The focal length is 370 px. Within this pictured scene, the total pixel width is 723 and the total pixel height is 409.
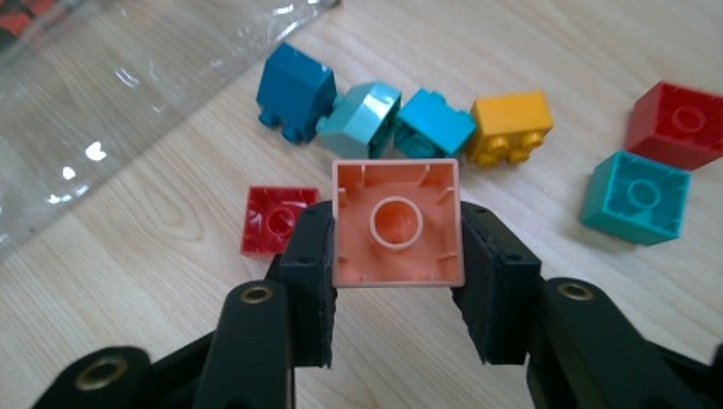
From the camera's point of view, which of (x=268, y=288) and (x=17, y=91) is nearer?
(x=268, y=288)

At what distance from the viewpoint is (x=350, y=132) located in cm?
16.4

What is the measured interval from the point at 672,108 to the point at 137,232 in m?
0.270

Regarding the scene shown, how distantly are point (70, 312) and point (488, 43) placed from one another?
260 millimetres

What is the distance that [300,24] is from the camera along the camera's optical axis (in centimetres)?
22.1

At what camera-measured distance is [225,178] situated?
0.634 feet

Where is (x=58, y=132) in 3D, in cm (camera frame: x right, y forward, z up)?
(-16.8, 20.5, 4.1)

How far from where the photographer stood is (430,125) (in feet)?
0.533

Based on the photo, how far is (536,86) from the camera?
0.202 meters

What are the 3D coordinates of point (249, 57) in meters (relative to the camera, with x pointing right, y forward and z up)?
(-0.064, 0.215, 0.087)

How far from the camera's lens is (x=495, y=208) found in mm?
182

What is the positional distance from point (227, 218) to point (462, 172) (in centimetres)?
12.2

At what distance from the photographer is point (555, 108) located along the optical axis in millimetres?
198

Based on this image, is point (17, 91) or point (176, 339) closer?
point (176, 339)

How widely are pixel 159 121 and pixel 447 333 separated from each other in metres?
0.187

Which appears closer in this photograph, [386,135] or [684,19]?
[386,135]

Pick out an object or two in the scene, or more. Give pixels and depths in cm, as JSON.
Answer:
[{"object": "dark blue brick", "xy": [294, 91], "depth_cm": 17.7}, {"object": "orange building brick", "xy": [396, 224], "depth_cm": 9.9}, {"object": "red brick", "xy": [278, 220], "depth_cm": 16.7}, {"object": "yellow brick", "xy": [512, 125], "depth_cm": 16.1}]

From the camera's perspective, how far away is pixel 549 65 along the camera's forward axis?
206 mm
